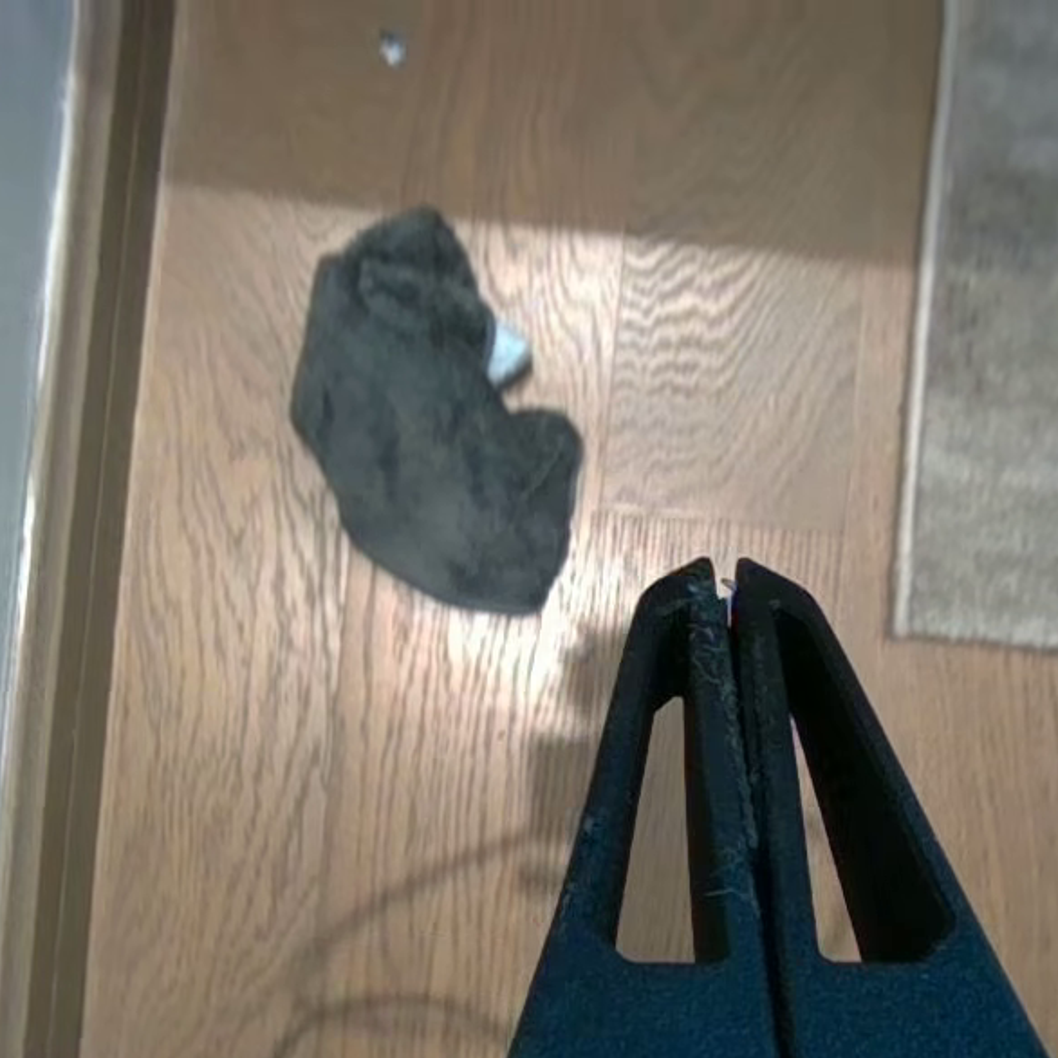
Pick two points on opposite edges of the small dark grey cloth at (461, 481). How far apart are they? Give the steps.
Real size ≈ 19.4 cm
Opposite edges: (324, 260), (539, 607)
Size in the image = √((539 − 324)² + (607 − 260)²) = 408 px
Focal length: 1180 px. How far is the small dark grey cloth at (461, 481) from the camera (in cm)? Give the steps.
Distance from the camera = focal length × real size / size in the image = 1180 × 19.4 / 408 = 56.1 cm
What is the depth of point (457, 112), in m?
0.603
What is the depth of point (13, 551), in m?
0.523
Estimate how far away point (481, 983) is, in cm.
61.5
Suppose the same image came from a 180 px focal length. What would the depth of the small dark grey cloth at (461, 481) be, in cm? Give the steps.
Distance from the camera = focal length × real size / size in the image = 180 × 19.4 / 408 = 8.6 cm
